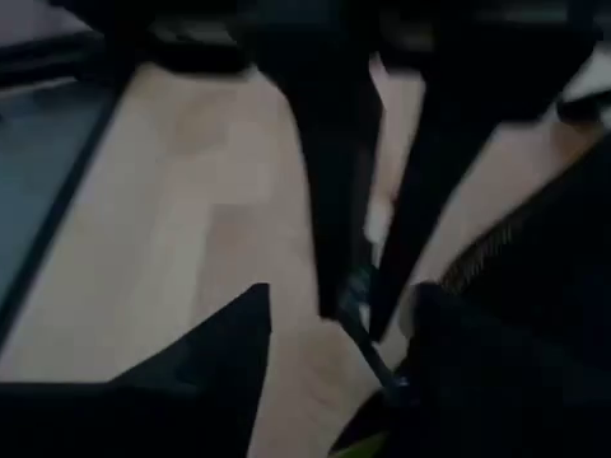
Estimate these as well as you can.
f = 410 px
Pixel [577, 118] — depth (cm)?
Approx. 27.9 centimetres

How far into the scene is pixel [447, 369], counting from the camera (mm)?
Approx. 83 millimetres

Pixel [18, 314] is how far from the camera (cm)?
Approx. 26.1 centimetres

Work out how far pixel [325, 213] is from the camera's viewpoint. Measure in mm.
Approx. 103 millimetres

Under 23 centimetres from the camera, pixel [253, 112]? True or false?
False

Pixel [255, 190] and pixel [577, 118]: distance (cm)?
Approx. 22.3 centimetres

